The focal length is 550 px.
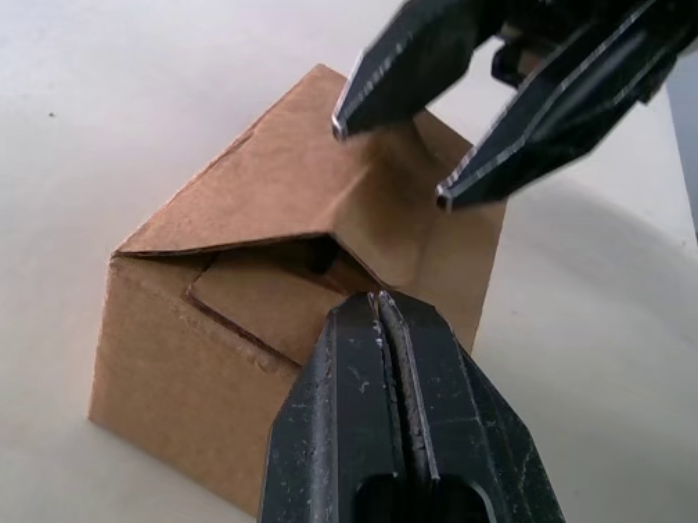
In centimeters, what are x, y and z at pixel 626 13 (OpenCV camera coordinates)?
(6.0, -5.4, 12.0)

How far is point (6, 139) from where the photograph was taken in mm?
178

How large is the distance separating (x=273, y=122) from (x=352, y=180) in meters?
0.031

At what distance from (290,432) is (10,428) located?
9.3 cm

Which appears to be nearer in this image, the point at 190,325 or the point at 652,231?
the point at 190,325

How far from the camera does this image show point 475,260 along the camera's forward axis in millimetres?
132

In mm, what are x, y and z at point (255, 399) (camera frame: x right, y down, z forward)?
(-17, 26, 101)

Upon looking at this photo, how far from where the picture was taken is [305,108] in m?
0.137

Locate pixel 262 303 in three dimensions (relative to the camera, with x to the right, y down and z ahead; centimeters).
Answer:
(-1.6, 0.8, 9.8)

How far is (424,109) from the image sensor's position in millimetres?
150

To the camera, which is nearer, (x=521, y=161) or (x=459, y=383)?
(x=459, y=383)

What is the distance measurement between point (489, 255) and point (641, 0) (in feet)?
0.220

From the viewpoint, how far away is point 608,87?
4.37 inches

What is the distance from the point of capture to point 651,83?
0.120 meters

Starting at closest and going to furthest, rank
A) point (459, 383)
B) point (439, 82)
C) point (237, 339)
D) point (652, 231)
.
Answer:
point (459, 383), point (237, 339), point (439, 82), point (652, 231)

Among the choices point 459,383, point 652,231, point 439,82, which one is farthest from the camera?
point 652,231

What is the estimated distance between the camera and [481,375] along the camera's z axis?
0.070 metres

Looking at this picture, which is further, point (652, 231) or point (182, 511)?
point (652, 231)

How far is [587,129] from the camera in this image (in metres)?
0.111

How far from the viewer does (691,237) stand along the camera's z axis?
1.212ft

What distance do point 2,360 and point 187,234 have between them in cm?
7.0

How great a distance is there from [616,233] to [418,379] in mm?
294

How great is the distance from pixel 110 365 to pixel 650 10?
0.139m
